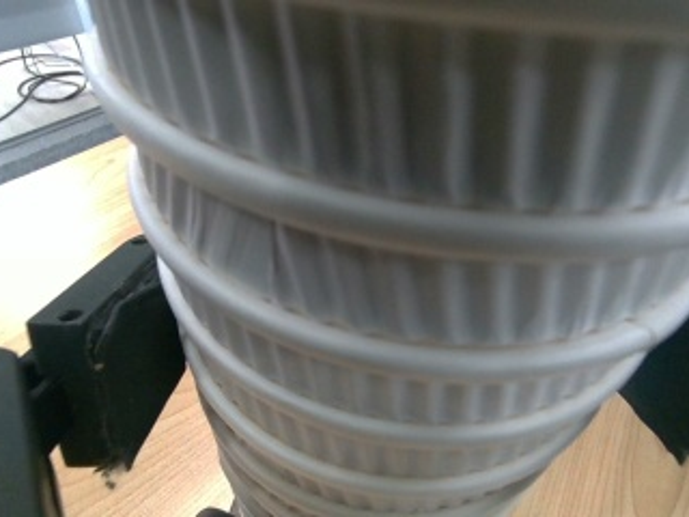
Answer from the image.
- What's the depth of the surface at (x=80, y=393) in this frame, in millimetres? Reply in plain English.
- Maybe 68 millimetres.
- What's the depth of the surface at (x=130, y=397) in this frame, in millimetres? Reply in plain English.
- Maybe 74 millimetres.
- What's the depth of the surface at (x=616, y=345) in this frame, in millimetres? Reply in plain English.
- Maybe 42 millimetres.
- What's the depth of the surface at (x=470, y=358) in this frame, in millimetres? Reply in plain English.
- Maybe 40 millimetres.
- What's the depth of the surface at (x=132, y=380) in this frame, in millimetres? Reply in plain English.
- Maybe 74 millimetres.
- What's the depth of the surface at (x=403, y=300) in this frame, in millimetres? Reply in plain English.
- Maybe 37 millimetres.
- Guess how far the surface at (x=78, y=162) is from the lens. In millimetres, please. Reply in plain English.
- Around 423 millimetres.
